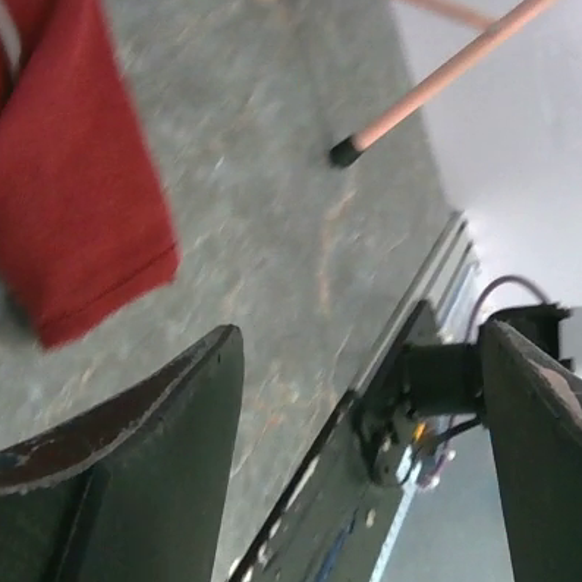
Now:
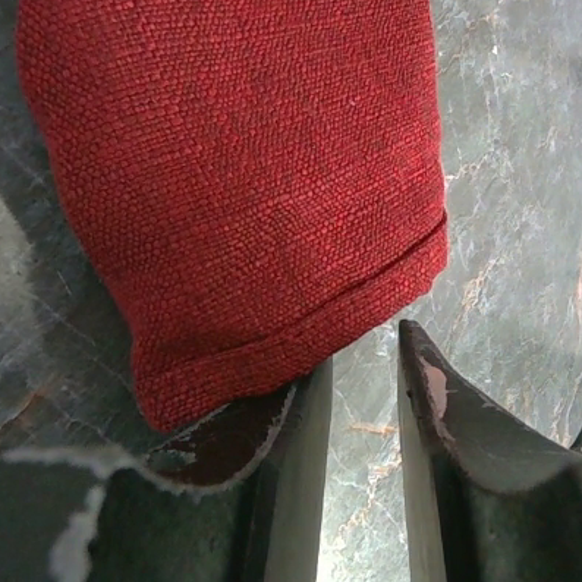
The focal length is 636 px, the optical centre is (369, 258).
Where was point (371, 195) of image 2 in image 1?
[131, 250]
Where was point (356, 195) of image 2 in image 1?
[123, 251]
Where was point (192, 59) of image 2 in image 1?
[41, 208]
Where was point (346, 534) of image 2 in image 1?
hidden
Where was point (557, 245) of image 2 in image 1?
[296, 270]
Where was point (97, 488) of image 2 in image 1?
on the gripper
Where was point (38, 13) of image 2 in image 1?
out of view
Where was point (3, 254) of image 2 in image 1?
out of view
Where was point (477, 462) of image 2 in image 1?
on the gripper
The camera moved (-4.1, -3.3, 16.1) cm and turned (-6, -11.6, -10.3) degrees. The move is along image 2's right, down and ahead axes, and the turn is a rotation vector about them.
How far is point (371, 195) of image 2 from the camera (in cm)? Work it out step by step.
In image 1: (131, 250)
Lens distortion: small
Without the rotation = (131, 250) rotated by (6, 11.6, 10.3) degrees = (278, 156)
Shift in x = 278 - 371 = -93 px
Pixels from centre = 278 - 369 = -91 px
Depth = (focal length * move right - pixels from centre * move ahead) / shift = (636 * (-4.1) - (-91) * 16.1) / (-93) = (-2607.6 - (-1465.1)) / (-93) = -1142.5 / (-93) = 12.3 cm
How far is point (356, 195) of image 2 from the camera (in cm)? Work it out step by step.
In image 1: (123, 251)
Lens distortion: small
Without the rotation = (123, 251) rotated by (6, 11.6, 10.3) degrees = (271, 156)
Shift in x = 271 - 356 = -85 px
Pixels from centre = 271 - 369 = -98 px
Depth = (focal length * move right - pixels from centre * move ahead) / shift = (636 * (-4.1) - (-98) * 16.1) / (-85) = (-2607.6 - (-1577.8)) / (-85) = -1029.8 / (-85) = 12.1 cm
